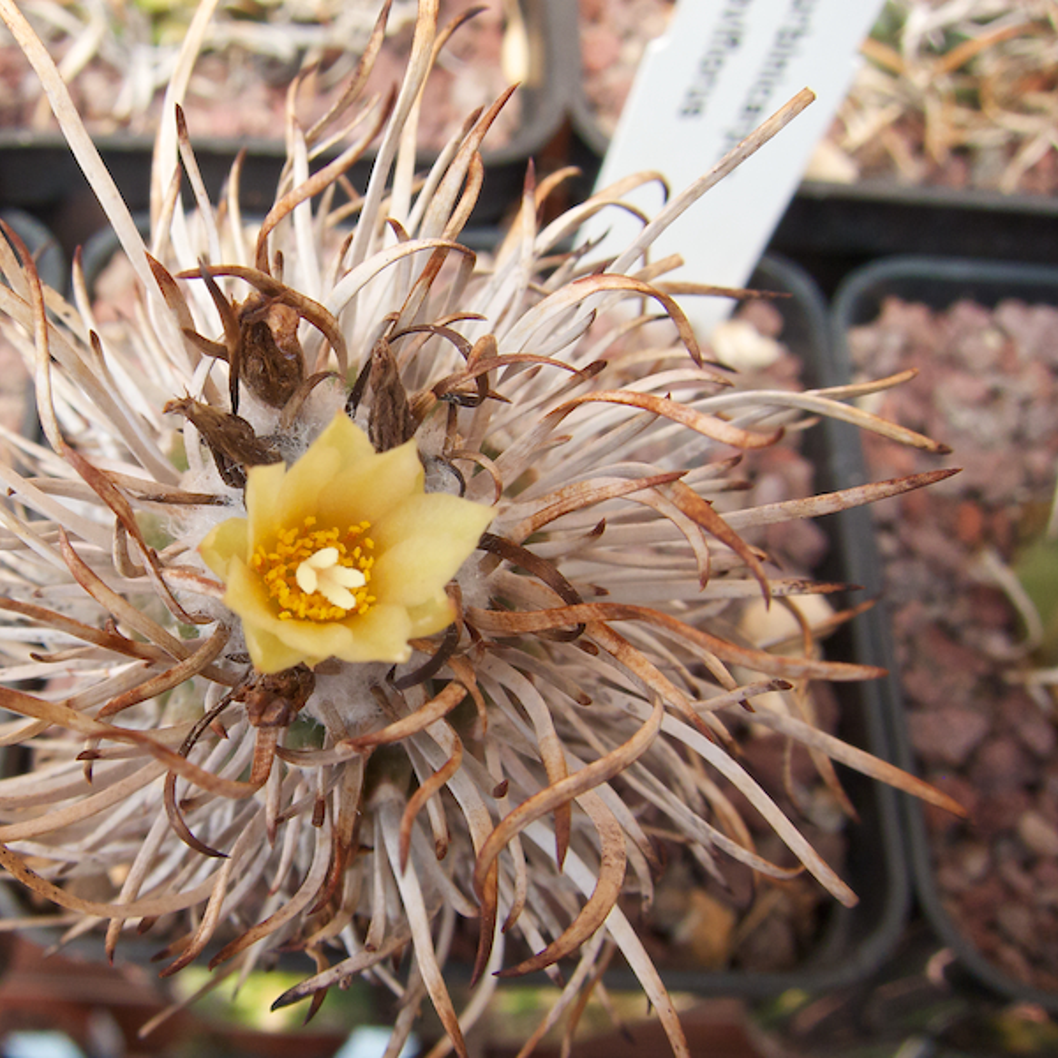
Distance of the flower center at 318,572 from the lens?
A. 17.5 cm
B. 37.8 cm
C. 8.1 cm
C

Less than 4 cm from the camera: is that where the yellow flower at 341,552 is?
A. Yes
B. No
B

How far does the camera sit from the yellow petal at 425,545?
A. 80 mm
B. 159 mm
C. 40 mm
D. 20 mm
A

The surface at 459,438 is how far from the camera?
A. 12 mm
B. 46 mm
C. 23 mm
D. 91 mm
D

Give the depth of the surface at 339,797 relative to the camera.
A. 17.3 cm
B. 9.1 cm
B

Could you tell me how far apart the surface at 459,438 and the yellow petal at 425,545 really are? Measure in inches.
0.5 in

